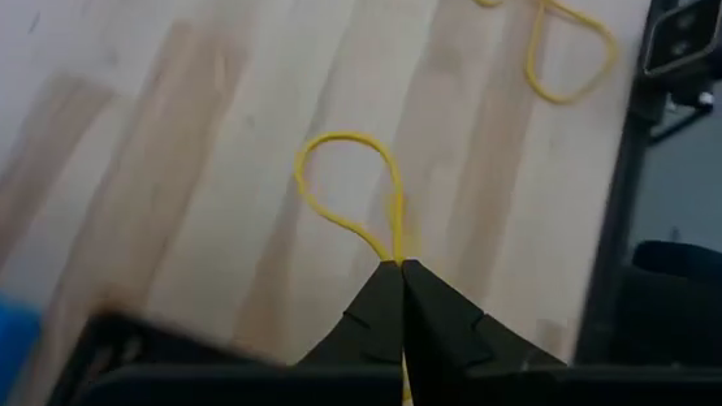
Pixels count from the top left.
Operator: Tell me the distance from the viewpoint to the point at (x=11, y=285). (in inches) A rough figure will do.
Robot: 8 inches
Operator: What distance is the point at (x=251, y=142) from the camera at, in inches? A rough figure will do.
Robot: 9 inches
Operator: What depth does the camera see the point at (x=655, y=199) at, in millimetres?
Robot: 266 millimetres
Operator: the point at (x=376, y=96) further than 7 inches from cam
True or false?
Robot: true
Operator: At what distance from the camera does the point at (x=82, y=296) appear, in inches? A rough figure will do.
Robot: 8 inches
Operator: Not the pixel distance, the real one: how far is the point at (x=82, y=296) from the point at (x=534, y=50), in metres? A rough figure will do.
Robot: 0.29 metres
